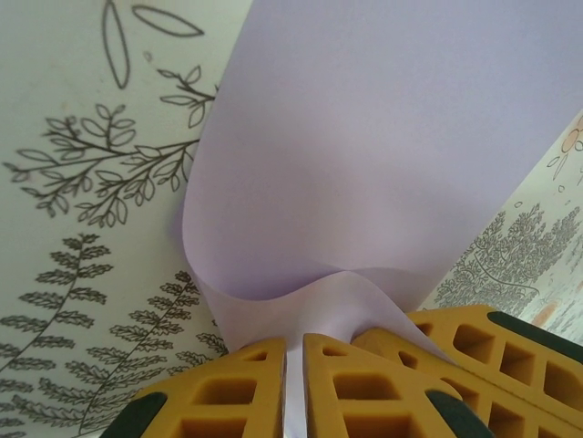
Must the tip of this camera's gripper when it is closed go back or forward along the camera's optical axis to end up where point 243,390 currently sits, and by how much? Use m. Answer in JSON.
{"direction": "back", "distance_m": 0.024}

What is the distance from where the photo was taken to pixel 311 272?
0.285ft

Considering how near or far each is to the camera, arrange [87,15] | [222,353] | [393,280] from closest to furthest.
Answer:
[87,15] → [222,353] → [393,280]

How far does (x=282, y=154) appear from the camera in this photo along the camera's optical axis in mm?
66

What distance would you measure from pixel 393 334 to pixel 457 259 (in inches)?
1.75

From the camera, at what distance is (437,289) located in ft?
0.440

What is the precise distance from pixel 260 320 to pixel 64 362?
40 millimetres

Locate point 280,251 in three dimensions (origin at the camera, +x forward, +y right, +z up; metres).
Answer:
(0.078, -0.002, -0.007)

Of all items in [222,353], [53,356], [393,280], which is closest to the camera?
[53,356]

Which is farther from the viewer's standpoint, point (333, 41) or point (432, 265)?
point (432, 265)

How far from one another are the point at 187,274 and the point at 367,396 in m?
0.044

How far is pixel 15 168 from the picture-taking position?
0.149 feet

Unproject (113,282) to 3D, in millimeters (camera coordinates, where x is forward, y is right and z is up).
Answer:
(61, -30, -11)

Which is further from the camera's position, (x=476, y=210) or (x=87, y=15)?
(x=476, y=210)

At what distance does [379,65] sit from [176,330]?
0.066 m

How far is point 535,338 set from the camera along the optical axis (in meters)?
0.105

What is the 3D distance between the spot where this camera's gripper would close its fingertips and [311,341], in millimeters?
10

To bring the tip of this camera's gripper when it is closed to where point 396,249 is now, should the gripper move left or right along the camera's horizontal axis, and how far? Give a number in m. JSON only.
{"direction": "right", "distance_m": 0.029}

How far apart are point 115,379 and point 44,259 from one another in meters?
0.033

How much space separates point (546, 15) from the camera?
3.38 inches

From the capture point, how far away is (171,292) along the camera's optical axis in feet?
0.226

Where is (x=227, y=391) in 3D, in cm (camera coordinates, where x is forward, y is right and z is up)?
(7.2, -1.2, -3.5)

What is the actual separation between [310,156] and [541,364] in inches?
3.47

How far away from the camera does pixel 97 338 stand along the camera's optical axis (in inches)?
2.56

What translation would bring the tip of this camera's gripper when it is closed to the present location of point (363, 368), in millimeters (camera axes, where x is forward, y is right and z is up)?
(-22, 13, 5)

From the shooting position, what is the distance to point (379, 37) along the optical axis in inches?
2.51

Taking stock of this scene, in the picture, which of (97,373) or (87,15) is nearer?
(87,15)
